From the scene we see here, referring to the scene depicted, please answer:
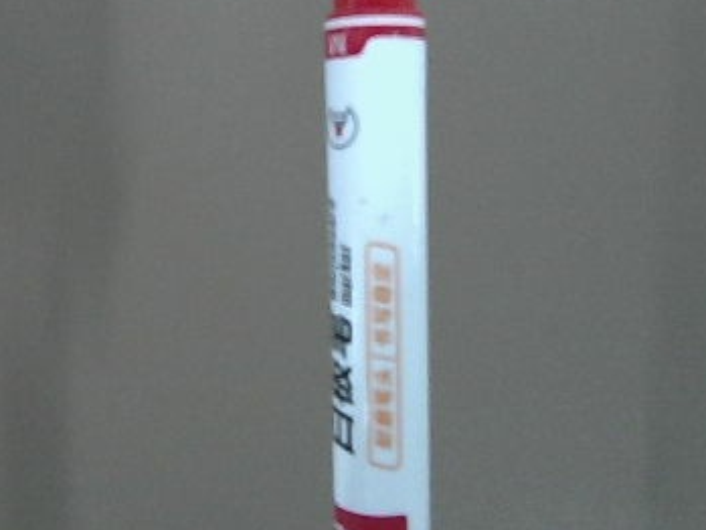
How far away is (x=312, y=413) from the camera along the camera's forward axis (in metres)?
0.274

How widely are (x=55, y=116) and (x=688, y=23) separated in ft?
0.614

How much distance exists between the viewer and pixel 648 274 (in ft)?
0.934

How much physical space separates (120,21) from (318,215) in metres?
0.078

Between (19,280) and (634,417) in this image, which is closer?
(19,280)

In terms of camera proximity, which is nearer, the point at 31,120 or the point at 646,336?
the point at 31,120

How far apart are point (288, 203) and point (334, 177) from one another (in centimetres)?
14.0

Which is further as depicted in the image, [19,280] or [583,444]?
[583,444]

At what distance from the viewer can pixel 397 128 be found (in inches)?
4.86

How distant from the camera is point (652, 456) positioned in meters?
0.290

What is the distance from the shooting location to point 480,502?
0.931 ft

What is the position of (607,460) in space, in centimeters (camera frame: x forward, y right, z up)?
(28.9, 7.6, -5.8)

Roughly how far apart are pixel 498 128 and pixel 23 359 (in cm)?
15.0

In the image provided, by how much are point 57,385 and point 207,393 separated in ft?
0.136

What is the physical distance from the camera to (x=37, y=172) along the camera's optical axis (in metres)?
0.255

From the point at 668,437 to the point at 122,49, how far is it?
197mm

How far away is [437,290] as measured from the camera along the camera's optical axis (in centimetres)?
27.6

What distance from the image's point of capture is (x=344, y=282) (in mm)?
128

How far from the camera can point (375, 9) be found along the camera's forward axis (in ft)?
0.397

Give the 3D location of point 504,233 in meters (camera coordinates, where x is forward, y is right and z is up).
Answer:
(0.277, 0.044, 0.009)

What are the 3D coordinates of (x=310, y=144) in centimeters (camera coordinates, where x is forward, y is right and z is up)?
(26.6, -1.2, 3.4)
